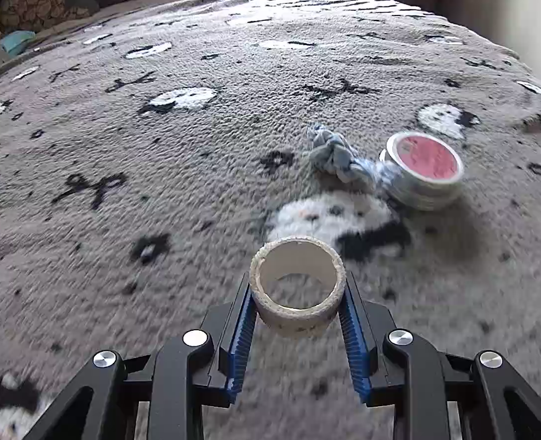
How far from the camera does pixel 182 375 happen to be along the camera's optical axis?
0.066 metres

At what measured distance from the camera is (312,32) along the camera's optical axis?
1.643 ft

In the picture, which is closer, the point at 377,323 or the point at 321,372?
the point at 377,323

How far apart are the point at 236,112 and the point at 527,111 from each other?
0.409 meters

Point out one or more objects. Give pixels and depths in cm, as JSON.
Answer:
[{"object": "grey patterned blanket", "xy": [100, 162], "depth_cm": 26.3}, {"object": "beige cardboard tape core", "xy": [297, 287], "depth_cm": 17.0}, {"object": "knotted blue-grey cloth scrap", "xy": [338, 160], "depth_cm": 21.8}, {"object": "pink label", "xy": [424, 170], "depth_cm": 19.5}]

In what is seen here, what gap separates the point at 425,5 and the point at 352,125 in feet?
5.223

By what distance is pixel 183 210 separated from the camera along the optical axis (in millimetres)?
213

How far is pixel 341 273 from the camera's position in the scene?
3.99 inches

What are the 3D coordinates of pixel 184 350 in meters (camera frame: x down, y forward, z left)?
(0.035, 0.075, 0.024)

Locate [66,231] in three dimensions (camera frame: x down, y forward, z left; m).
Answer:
(0.011, 0.205, 0.164)

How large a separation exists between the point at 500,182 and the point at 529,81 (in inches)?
17.17

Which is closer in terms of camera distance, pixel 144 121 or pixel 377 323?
pixel 377 323

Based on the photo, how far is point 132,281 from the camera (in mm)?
175

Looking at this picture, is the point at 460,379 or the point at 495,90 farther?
the point at 495,90

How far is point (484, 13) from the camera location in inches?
41.22

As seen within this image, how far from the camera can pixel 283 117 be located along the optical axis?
28.9 centimetres

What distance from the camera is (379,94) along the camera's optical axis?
32.4 cm

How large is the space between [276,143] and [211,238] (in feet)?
0.368
